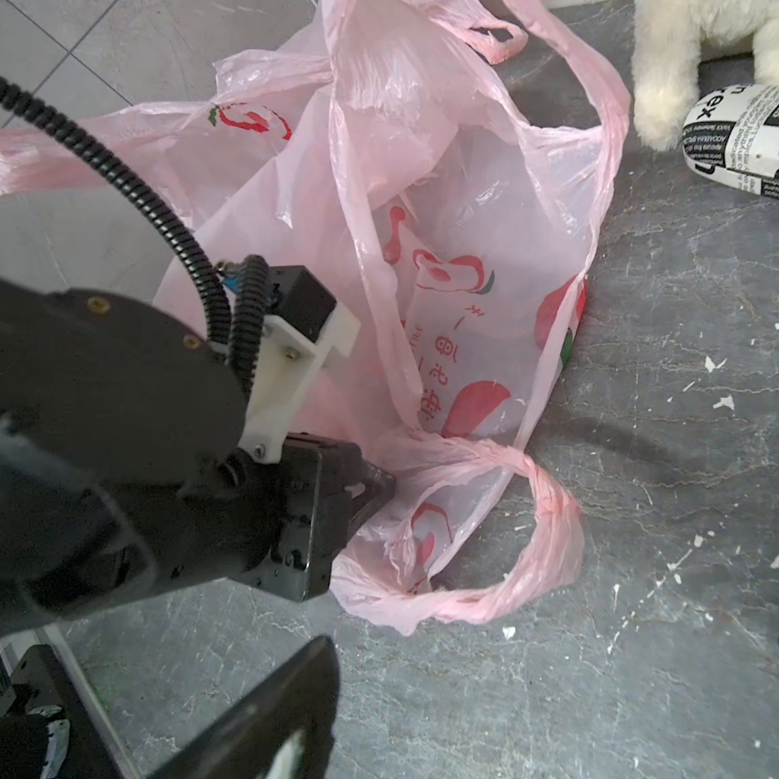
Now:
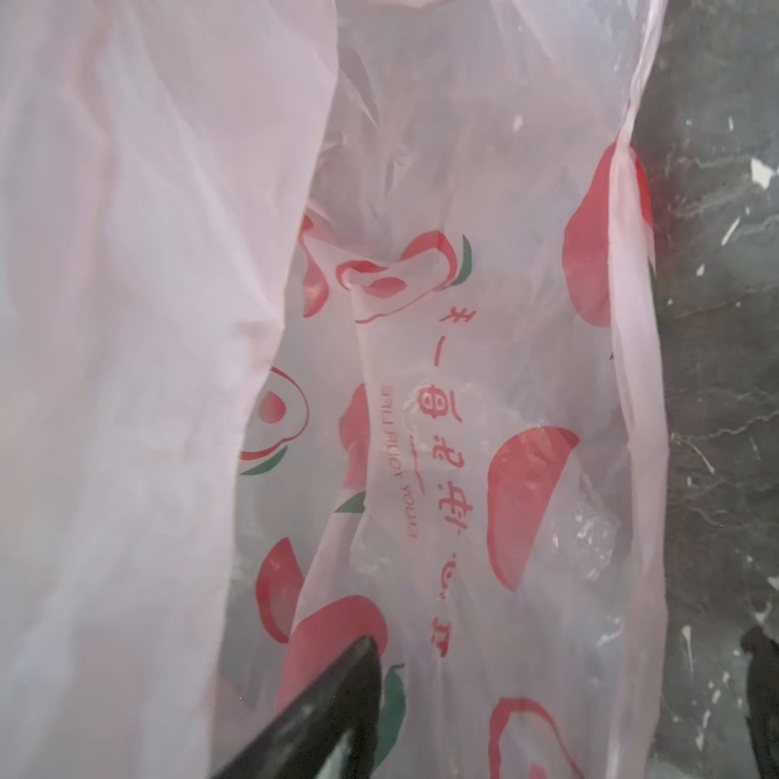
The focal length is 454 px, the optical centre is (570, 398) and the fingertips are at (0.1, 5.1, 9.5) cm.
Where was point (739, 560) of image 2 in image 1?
[654, 552]
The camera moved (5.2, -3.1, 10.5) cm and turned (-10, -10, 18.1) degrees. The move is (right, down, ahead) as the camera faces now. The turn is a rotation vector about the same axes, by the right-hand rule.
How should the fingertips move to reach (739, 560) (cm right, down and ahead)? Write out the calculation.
Match in image 1: (654, 552)
Lens distortion: small
With the camera's turn undone = (654, 552) rotated by (10, 10, -18.1) degrees = (767, 429)
Parallax in y = 429 - 560 = -131 px
Pixels from centre = 429 - 398 = 31 px
Depth = (focal length * move down - pixels from centre * move ahead) / parallax = (454 * (-3.1) - 31 * 10.5) / (-131) = (-1407.4 - 325.5) / (-131) = -1732.9 / (-131) = 13.2 cm
Right of the camera ≈ 5.0 cm
Down from the camera ≈ 4.4 cm
Offset = (right, down, depth) - fingertips = (5.0, 4.4, 13.2) - (0.1, 5.1, 9.5) = (4.9, -0.7, 3.7) cm
Between the fingers? no
